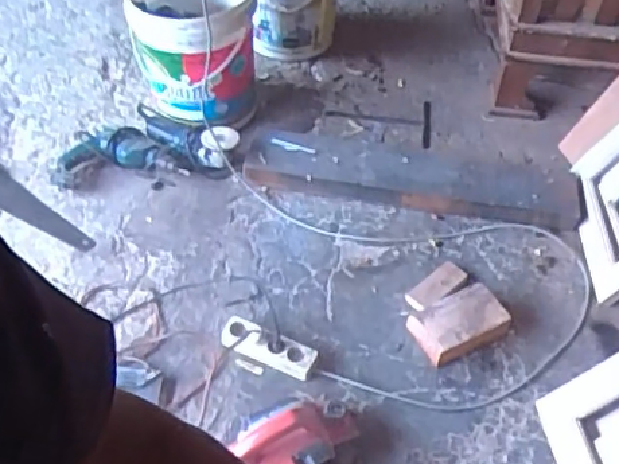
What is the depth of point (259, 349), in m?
1.55
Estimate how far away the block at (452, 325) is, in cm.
163.9
